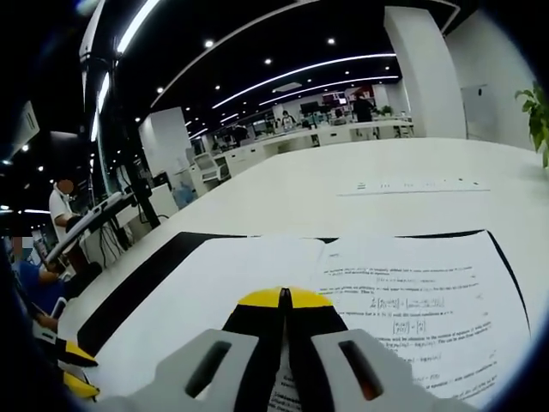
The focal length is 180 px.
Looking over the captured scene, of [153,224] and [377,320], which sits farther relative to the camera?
[153,224]

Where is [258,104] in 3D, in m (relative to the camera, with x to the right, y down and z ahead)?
(-0.764, -3.536, 5.259)

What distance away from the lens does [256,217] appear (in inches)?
11.41

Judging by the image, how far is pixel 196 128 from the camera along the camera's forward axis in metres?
4.877

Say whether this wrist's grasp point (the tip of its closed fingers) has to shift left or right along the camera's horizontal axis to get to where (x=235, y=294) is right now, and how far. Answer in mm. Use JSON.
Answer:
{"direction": "left", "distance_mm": 44}

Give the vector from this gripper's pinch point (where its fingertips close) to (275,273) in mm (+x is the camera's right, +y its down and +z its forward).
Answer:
(-9, -6, 29)

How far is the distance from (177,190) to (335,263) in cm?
397.0

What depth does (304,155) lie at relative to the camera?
2.286 ft

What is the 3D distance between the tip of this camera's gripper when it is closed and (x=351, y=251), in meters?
0.067

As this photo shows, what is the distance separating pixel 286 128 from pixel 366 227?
562.2 centimetres

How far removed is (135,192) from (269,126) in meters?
5.469

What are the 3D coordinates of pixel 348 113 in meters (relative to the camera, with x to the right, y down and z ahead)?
(1.758, -2.541, 4.037)

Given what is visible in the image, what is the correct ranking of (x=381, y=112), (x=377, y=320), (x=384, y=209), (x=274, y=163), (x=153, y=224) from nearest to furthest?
(x=377, y=320), (x=384, y=209), (x=153, y=224), (x=274, y=163), (x=381, y=112)

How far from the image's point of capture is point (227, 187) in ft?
1.840

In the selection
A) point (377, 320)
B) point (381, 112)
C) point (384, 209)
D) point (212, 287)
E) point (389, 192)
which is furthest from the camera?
point (381, 112)

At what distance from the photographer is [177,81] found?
102.69 inches

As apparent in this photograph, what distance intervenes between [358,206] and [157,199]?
1.986m

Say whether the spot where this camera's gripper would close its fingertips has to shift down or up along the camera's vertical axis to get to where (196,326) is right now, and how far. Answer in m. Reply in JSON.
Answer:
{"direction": "down", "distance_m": 0.034}

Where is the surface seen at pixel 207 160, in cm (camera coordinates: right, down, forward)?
(-130.6, -87.2, 291.1)

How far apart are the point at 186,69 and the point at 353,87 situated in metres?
5.519

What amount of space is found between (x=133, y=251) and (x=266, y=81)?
538.1 cm

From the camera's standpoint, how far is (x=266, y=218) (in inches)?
10.92

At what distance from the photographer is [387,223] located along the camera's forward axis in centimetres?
18.0

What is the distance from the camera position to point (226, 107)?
5014mm

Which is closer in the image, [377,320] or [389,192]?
[377,320]

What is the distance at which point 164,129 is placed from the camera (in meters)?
3.500
